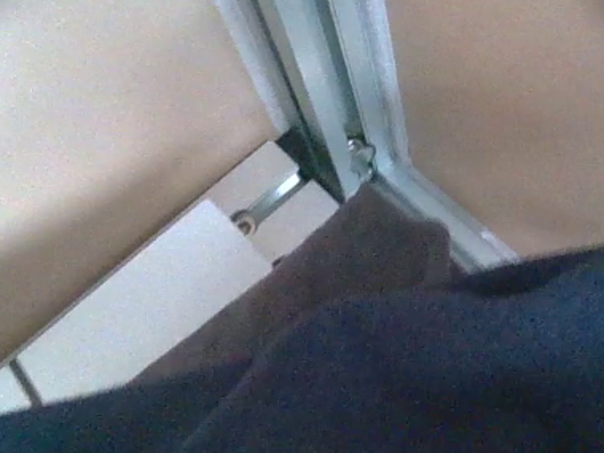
the spot at <378, 369> camera range: 99 millimeters
the spot at <142, 153> z distance from camera: 242 millimeters
closer one (the spot at <595, 402>, the spot at <139, 299>): the spot at <595, 402>
closest between the spot at <510, 70> and the spot at <129, 86>: the spot at <510, 70>
the spot at <454, 303> depth from viewpoint: 97 millimeters
